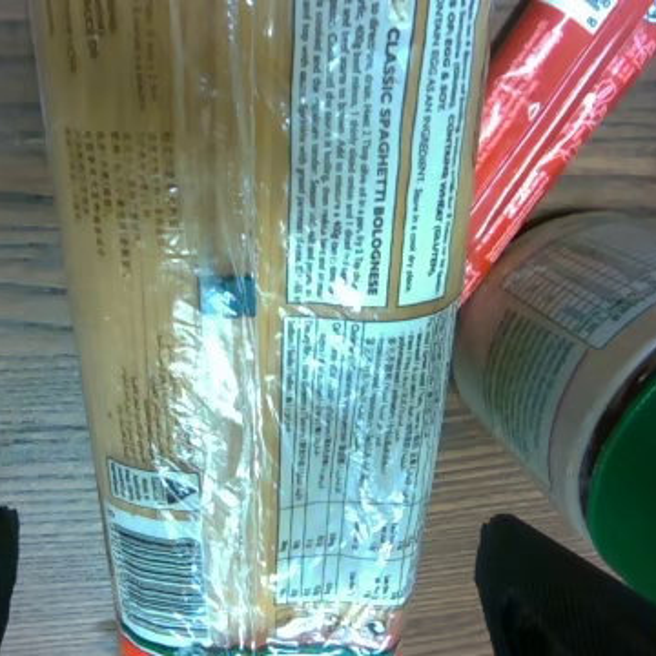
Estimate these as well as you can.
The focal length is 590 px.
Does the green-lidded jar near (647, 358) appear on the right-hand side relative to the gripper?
Yes
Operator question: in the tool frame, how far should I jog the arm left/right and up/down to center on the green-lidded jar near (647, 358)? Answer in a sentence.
The gripper should go 2.7 in to the right and 1.0 in up.
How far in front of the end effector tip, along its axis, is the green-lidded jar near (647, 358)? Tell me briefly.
0.7 in more.
